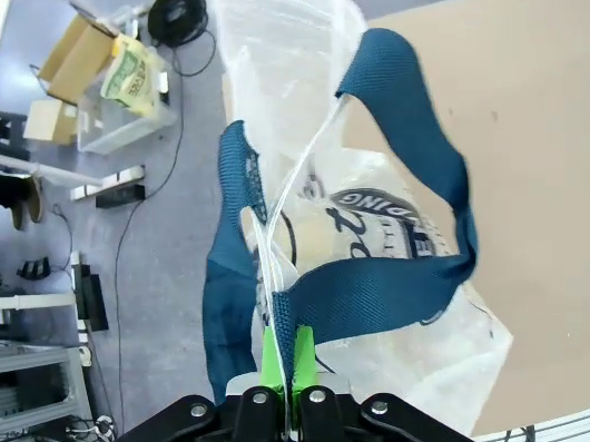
<question>Need to know if pixel [129, 398] is further from the camera than pixel [547, 324].
Options: Yes | No</question>
<answer>Yes</answer>
<question>What's the camera depth reading for pixel [17, 57]?
Options: 126cm | 252cm</question>
<answer>252cm</answer>
<question>How far does pixel [180, 69] lie from the point of view of this shot?
Options: 108cm | 304cm | 181cm | 64cm</question>
<answer>181cm</answer>
<question>From where this photo was taken, how far away is pixel [55, 310]?
Options: 100cm | 211cm | 47cm</question>
<answer>211cm</answer>
<question>Give me the range from the camera to pixel [70, 303].
Options: 198cm | 125cm</question>
<answer>198cm</answer>
<question>how far away is pixel [22, 320] from the camera in this shot
Options: 226cm | 942cm | 364cm | 586cm</question>
<answer>226cm</answer>
<question>Please estimate how far pixel [22, 320] lies from pixel [17, 57].
Options: 95cm | 205cm</question>
<answer>205cm</answer>
<question>How distant is pixel [547, 324] from pixel [55, 310]?
Options: 530cm | 248cm</question>
<answer>248cm</answer>
